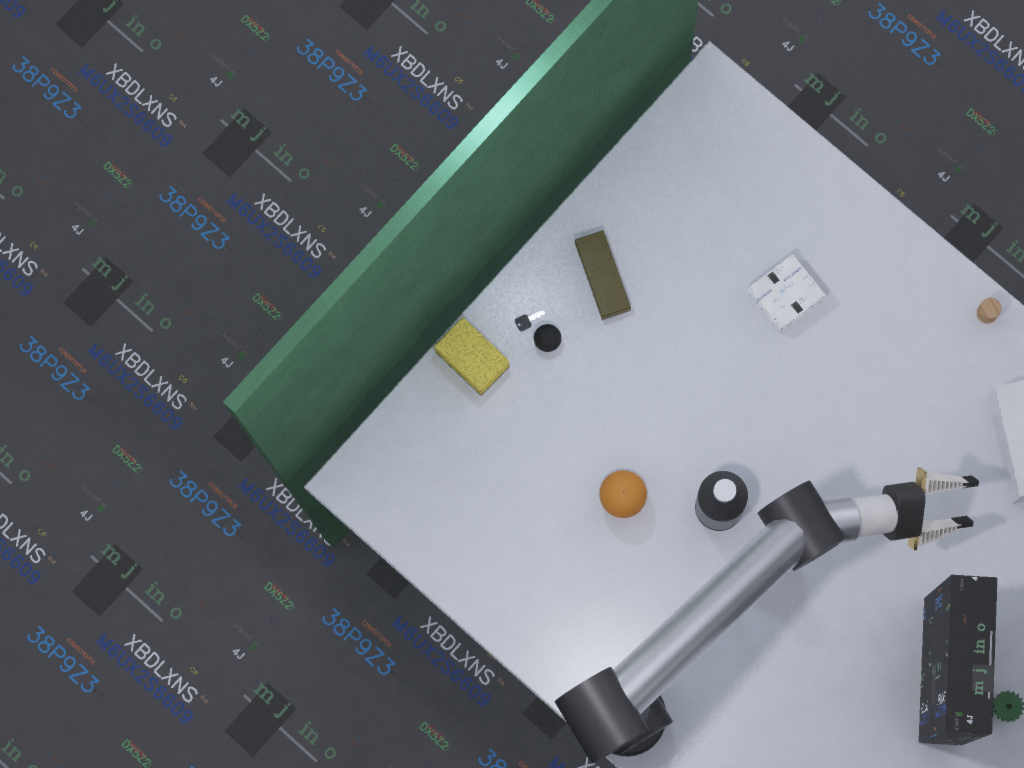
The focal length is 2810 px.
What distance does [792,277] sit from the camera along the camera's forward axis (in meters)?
3.979

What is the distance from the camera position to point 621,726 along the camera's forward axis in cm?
344.2

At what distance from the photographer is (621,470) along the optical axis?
3929 millimetres

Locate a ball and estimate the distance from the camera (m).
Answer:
(547, 338), 3.963 m

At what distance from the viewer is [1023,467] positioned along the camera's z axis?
3.878m

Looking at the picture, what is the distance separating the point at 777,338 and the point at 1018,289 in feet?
3.341

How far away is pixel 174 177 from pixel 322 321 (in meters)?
1.532

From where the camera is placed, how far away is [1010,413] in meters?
3.892

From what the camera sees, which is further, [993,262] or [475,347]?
[993,262]

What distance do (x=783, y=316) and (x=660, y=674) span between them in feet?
2.231

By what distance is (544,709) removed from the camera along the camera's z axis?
4.769 meters

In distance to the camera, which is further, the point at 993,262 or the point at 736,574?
the point at 993,262

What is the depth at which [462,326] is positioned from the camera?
3968 mm

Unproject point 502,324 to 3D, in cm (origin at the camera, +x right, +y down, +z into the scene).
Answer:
(-1.4, -8.5, 400.9)

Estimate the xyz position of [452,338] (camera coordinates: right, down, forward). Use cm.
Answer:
(-8.4, -6.4, 396.5)

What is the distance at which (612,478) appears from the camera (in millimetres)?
3912

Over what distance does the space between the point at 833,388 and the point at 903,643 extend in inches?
14.64

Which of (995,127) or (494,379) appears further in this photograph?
(995,127)

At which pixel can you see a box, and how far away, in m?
(786, 293), 3.976 m
